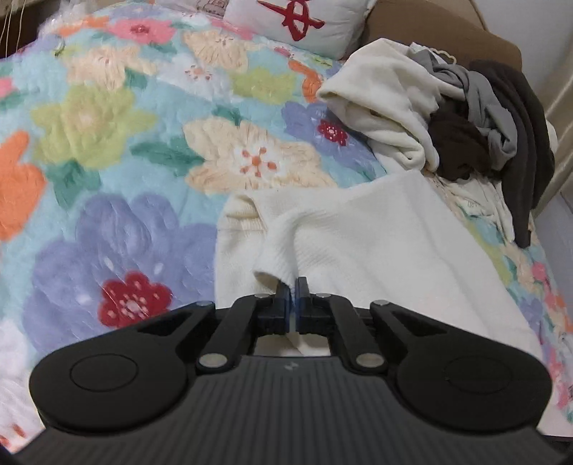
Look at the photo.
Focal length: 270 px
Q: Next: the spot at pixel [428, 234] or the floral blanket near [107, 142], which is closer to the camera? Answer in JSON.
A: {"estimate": "floral blanket near [107, 142]"}
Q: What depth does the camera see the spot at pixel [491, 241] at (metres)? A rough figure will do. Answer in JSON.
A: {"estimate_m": 0.40}
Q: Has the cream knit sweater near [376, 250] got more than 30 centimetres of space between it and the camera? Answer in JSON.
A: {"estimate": false}
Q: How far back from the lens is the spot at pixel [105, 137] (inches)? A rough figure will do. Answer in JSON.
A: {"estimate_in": 8}
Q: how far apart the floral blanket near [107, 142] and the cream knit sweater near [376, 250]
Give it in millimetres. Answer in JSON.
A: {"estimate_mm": 249}
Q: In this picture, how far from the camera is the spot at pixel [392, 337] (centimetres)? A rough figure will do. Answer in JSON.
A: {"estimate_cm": 7}
